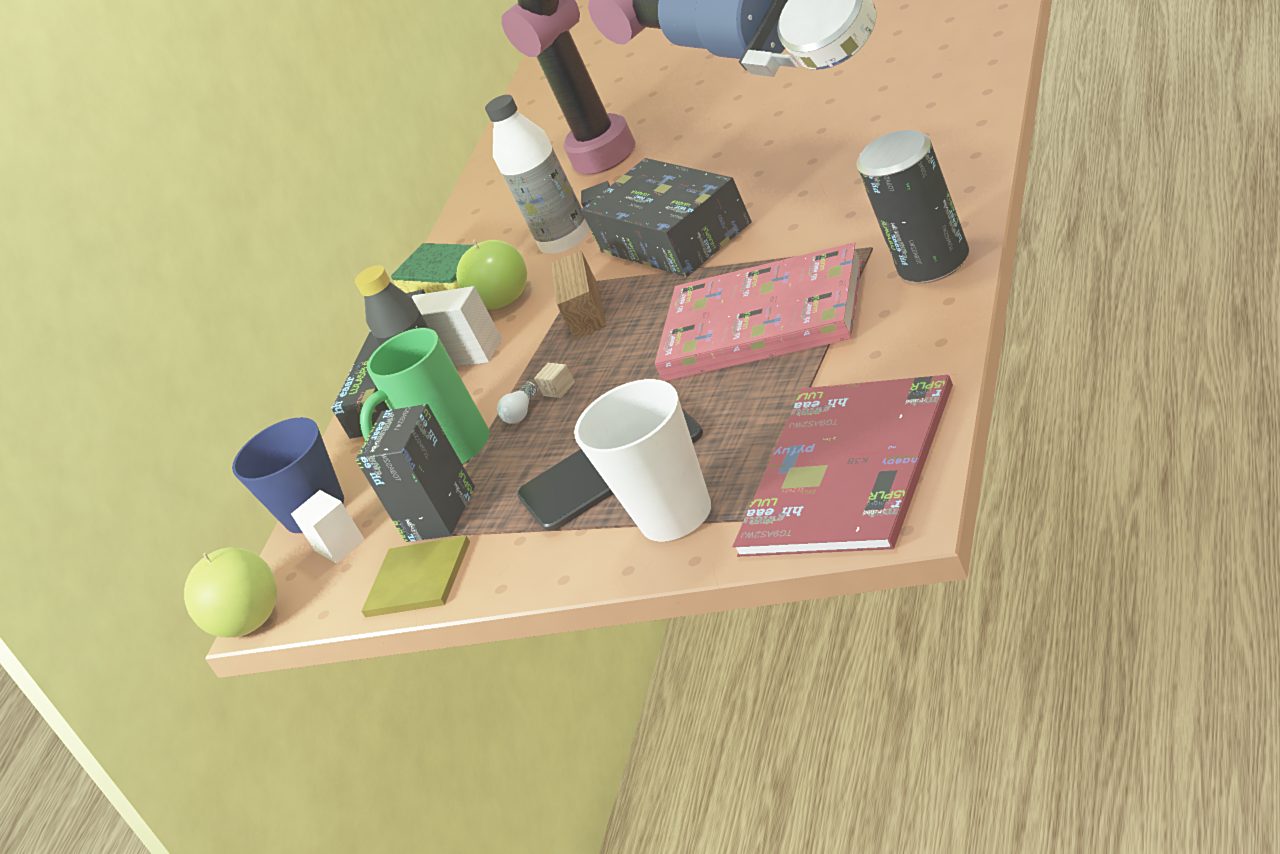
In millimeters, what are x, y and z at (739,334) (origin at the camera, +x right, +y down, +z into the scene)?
(88, -81, 1767)

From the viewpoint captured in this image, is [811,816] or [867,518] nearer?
[867,518]

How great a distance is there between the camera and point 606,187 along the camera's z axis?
207.0 cm

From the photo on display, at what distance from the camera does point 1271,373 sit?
2972 millimetres

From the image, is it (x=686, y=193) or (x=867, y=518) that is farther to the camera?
(x=686, y=193)

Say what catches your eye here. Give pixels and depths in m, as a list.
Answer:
- cup (649, 464): 1.552 m
- box (460, 324): 1.924 m

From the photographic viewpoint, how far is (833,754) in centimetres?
271.2

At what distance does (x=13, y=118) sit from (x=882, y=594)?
4.909ft

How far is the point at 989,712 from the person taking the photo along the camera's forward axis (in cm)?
266.1

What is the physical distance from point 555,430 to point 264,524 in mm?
495

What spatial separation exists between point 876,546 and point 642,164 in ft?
2.128

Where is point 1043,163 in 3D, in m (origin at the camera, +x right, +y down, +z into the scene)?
(0.738, -0.482, 3.675)

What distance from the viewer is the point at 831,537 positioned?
1517mm

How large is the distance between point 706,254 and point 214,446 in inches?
22.35

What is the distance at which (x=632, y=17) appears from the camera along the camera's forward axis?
192.3cm

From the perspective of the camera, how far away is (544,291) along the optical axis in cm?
201.4

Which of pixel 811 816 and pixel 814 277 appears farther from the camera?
pixel 811 816

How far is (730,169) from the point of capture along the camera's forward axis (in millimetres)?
2062
